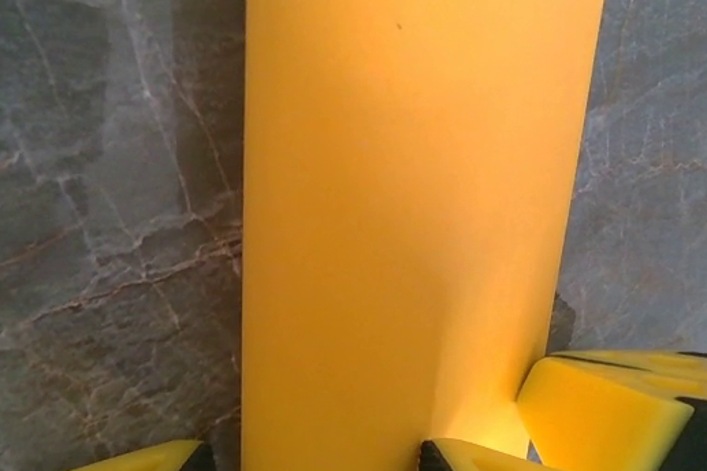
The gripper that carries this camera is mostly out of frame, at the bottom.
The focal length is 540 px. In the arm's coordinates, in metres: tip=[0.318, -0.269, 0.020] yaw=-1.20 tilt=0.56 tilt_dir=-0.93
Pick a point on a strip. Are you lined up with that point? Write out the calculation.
Strip: pixel (416, 207)
Spot straight below the gripper: (312, 461)
Offset right in the picture ≈ 0.021 m
Offset up in the picture ≈ 0.042 m
Picture right, in the arm's axes = (cos(yaw), sin(yaw)) = (cos(-1.20), sin(-1.20)) = (0.362, -0.932)
Picture up, in the arm's axes = (-sin(yaw), cos(yaw)) = (0.932, 0.362)
Move = offset right × picture right + offset up × picture up = 0.021 × (0.362, -0.932) + 0.042 × (0.932, 0.362) = (0.047, -0.004) m
New position = tip + move = (0.318, -0.269) + (0.047, -0.004) = (0.365, -0.273) m
Distance to move = √(0.047² + (-0.004)²) = 0.047 m
Lined up (within 0.02 m)? 0.047 ≥ 0.02, so no
